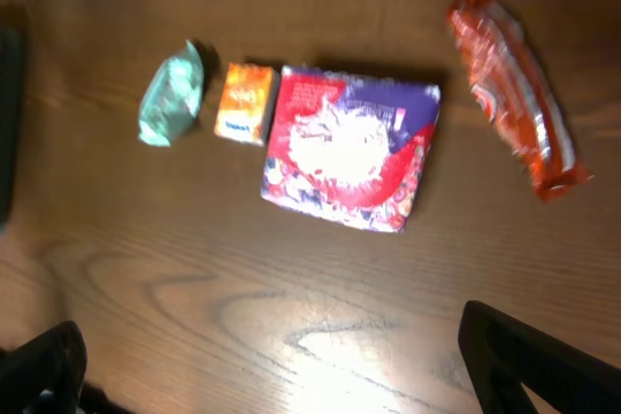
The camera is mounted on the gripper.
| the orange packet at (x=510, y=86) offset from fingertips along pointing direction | 23.0 centimeters |
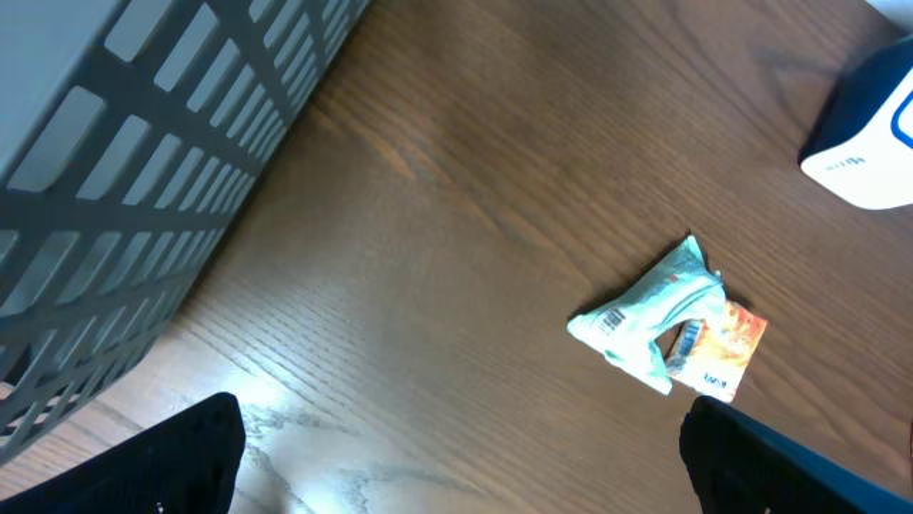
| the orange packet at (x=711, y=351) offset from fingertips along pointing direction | 22.3 centimeters |
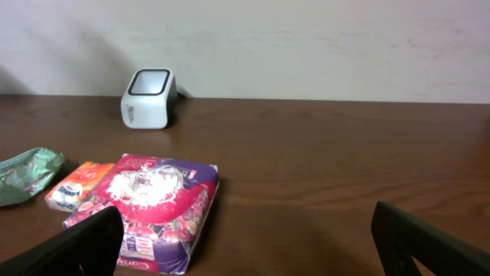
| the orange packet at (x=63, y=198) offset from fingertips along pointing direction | 16.4 centimeters |
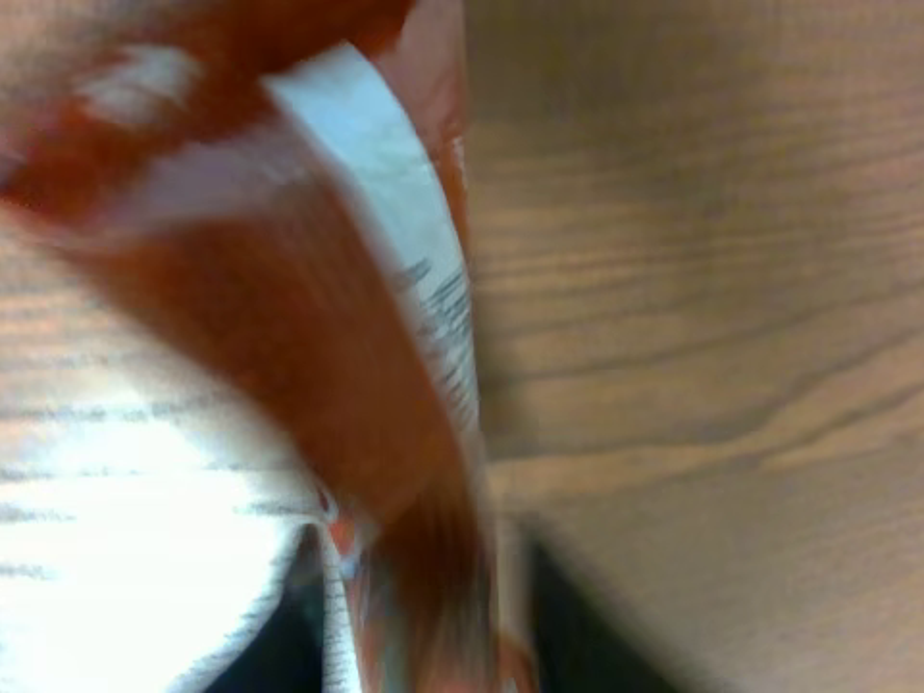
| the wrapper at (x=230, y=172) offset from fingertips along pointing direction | 9.4 centimeters |
